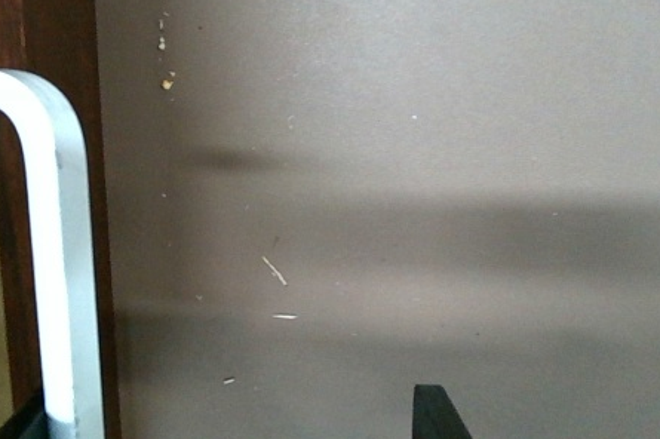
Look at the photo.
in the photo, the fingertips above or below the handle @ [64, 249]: below
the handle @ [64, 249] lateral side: left
